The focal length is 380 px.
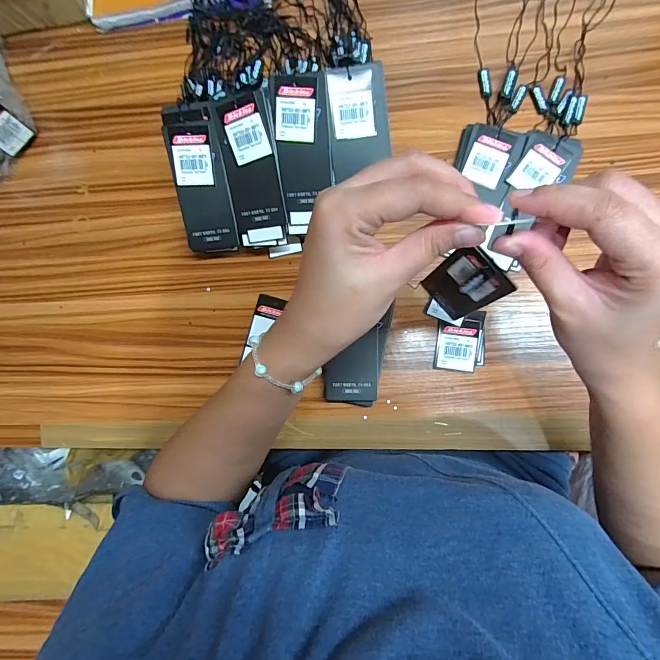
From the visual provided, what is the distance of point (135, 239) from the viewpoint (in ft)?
1.437

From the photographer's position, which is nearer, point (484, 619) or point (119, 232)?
point (484, 619)

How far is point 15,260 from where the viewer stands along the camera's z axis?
45.2cm

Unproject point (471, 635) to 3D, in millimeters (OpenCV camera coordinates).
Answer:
(64, 137, 159)

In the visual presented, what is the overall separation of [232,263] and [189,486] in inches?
8.81

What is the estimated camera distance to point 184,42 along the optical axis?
0.444 meters

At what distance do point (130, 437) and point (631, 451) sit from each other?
17.41 inches

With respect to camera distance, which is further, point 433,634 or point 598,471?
point 598,471

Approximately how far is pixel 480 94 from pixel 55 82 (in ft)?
1.536

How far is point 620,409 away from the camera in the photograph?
0.705ft

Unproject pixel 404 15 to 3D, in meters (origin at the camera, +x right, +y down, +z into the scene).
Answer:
(0.079, -0.322, 0.412)

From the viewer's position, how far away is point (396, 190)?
170mm

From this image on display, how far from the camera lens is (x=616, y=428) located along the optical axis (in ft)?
0.736

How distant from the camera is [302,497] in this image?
0.748 ft

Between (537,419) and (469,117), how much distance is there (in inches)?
11.99

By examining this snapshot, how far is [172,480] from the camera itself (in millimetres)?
287

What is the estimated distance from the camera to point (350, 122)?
13.55 inches

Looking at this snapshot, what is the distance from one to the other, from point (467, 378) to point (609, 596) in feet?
0.668

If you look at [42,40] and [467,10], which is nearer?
[467,10]

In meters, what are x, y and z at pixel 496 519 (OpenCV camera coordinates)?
(0.103, 0.117, 0.223)

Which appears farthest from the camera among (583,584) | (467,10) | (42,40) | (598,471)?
(42,40)

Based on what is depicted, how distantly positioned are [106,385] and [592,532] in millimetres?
448

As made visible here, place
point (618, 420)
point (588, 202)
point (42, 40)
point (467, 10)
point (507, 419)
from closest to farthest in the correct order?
point (588, 202) → point (618, 420) → point (507, 419) → point (467, 10) → point (42, 40)
